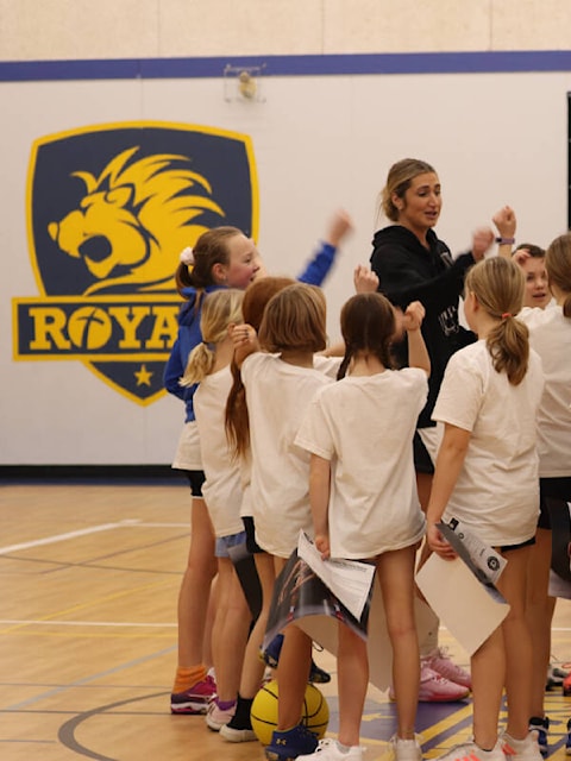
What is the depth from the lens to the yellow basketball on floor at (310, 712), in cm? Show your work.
Opposite edges: (250, 712), (329, 712)
Real size across the view ≈ 27.0 cm
Size in the image = 329 - 250 = 79 px
Focal length ≈ 2880 px
Depth = focal length * real size / size in the image = 2880 * 27.0 / 79 = 984.3 cm
